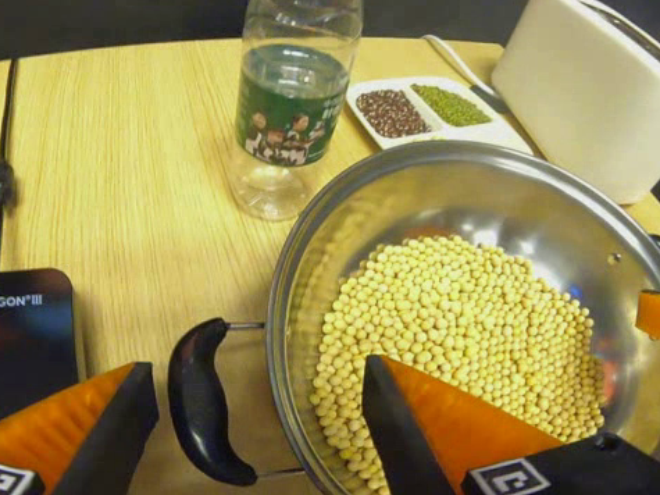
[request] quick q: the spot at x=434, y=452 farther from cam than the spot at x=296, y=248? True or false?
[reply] False
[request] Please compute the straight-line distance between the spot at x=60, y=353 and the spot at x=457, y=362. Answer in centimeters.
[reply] 21.5
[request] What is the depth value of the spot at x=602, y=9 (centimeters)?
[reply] 36.4
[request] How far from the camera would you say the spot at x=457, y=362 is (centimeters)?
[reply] 25.5
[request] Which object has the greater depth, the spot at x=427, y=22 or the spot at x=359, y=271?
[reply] spot at x=427, y=22
